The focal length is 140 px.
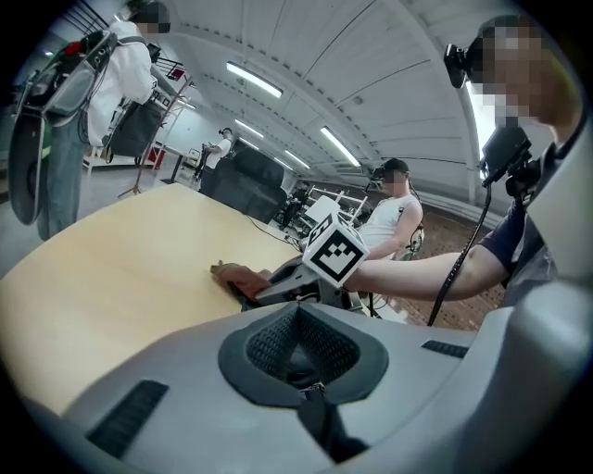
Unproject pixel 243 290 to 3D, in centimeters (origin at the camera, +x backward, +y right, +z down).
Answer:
(-23.6, -9.7, 10.1)

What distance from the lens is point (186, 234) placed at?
33.2cm

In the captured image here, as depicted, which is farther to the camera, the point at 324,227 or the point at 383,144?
the point at 383,144

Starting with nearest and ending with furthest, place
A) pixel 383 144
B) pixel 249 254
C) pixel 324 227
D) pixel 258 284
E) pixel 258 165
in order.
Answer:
pixel 324 227
pixel 258 284
pixel 249 254
pixel 258 165
pixel 383 144

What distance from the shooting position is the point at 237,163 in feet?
2.571

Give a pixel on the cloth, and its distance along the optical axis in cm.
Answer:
[235, 275], 24.1 cm

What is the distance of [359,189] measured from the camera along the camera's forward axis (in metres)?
4.034

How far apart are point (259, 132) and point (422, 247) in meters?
6.030

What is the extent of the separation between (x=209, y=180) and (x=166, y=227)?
2.024 feet

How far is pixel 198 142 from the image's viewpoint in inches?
169.36

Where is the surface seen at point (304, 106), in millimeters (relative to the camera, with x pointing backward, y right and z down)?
(-2401, 172, -2827)

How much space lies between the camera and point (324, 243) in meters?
0.165

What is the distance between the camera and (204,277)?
0.834 ft

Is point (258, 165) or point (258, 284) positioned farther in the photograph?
point (258, 165)

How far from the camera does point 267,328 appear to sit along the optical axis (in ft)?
0.239

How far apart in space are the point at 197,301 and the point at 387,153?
3537 mm

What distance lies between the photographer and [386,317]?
7.067 feet

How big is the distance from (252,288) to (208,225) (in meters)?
0.348
